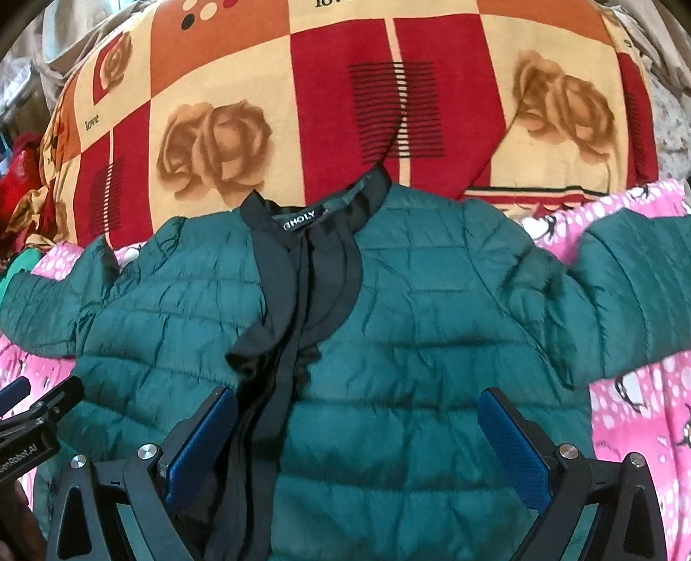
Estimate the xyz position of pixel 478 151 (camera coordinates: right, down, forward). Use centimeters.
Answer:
(15.9, -16.1, 29.9)

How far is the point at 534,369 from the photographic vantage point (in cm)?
15.7

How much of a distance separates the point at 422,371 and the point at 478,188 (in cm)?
24.6

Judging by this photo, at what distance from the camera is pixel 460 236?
25.8cm

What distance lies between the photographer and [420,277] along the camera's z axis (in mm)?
238

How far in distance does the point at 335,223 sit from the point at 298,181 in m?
0.10

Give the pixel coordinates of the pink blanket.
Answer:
(667, 420)

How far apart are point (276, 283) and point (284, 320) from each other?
44 mm

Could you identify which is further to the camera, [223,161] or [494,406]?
[223,161]

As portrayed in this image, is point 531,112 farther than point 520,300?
Yes

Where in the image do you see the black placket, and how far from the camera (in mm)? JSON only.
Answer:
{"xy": [285, 341], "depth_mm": 190}

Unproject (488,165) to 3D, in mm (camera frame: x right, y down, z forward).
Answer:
(173, -146, 303)

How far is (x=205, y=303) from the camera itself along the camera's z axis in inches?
8.89

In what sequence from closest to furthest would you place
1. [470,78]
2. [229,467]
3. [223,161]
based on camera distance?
1. [229,467]
2. [470,78]
3. [223,161]

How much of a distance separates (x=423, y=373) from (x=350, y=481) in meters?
0.08

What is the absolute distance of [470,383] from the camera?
0.16 meters

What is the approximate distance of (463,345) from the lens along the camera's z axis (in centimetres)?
18.4

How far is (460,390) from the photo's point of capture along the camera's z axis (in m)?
0.16

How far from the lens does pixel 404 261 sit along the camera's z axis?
252 mm
